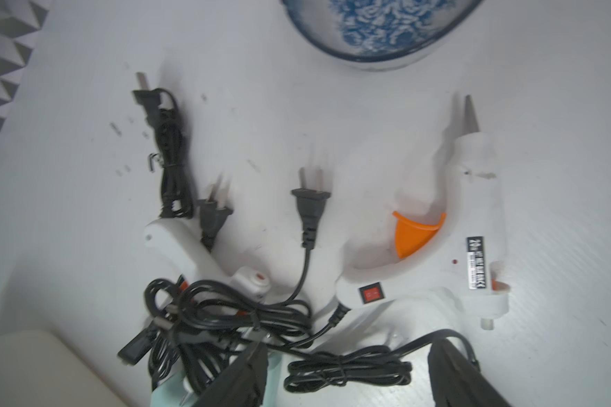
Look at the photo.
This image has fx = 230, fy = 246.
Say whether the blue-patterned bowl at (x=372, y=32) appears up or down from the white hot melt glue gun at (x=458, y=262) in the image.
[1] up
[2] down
1
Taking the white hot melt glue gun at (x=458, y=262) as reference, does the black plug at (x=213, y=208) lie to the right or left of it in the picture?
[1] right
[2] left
2
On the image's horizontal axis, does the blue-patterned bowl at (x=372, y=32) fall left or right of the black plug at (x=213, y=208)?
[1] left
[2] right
2
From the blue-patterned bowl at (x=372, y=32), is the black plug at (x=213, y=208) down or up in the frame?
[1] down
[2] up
1
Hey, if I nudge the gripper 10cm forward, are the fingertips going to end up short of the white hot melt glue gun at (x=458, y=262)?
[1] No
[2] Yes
1
